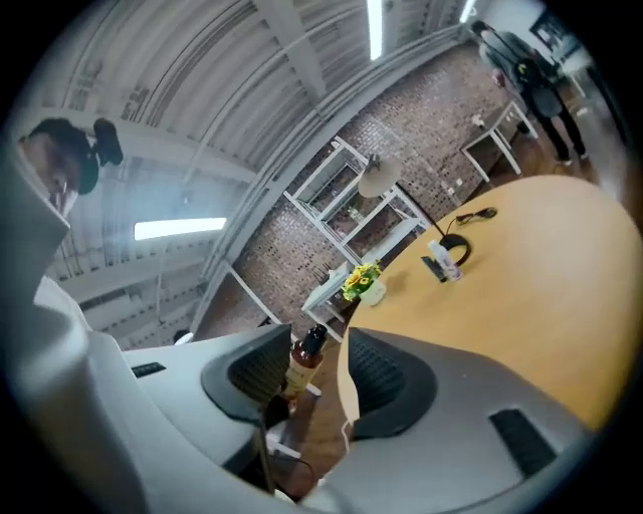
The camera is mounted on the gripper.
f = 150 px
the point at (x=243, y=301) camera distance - 134.0in
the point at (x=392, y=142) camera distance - 79.0in
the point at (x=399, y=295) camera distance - 22.1in
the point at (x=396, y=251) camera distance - 90.8in
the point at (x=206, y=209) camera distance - 88.3in
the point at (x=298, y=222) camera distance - 104.8in
